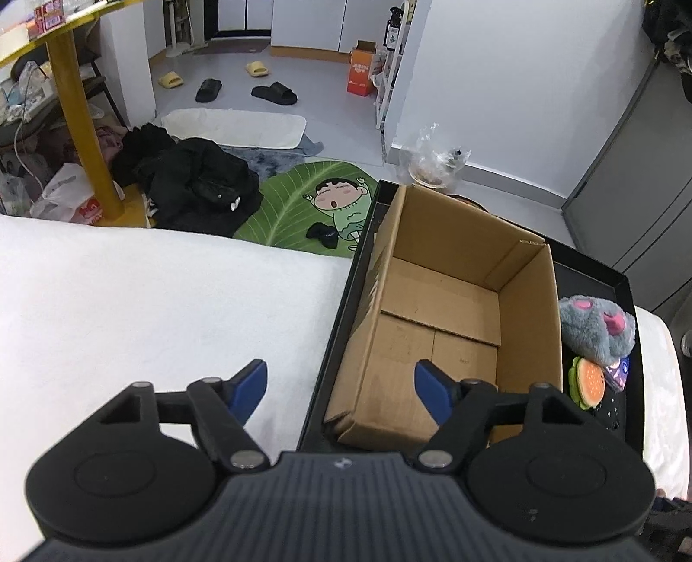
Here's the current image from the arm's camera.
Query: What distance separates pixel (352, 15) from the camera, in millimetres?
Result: 1491 millimetres.
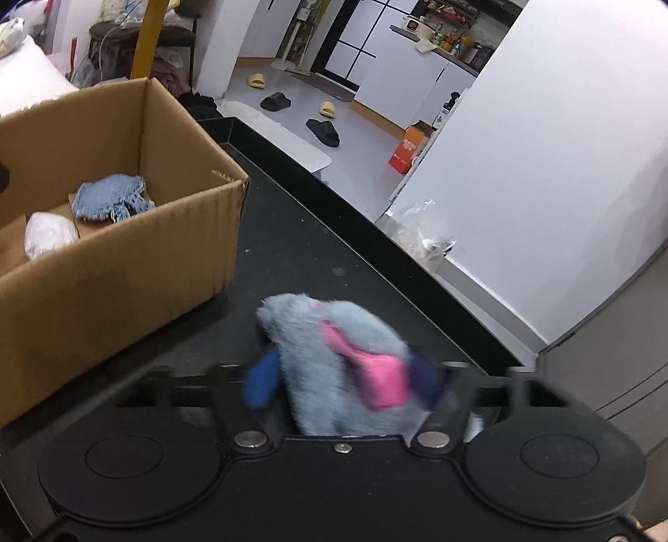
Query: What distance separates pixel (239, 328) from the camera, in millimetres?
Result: 191 millimetres.
